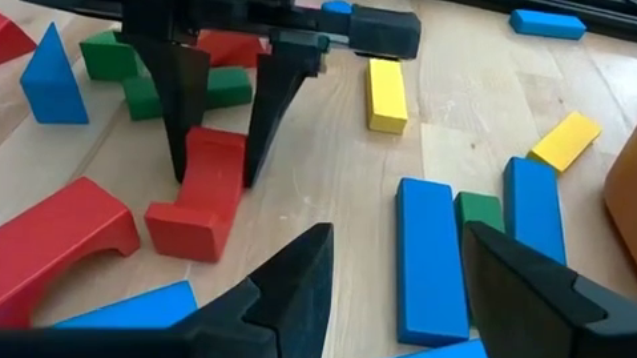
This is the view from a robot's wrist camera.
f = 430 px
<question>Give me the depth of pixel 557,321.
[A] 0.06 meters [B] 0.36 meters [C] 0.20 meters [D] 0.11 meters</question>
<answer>A</answer>
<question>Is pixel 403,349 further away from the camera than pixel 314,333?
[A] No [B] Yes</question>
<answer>B</answer>
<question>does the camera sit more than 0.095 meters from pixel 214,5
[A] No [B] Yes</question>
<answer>B</answer>
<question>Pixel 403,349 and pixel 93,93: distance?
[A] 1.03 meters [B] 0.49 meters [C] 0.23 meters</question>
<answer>C</answer>
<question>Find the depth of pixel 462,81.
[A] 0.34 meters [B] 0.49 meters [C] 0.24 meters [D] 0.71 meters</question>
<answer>A</answer>
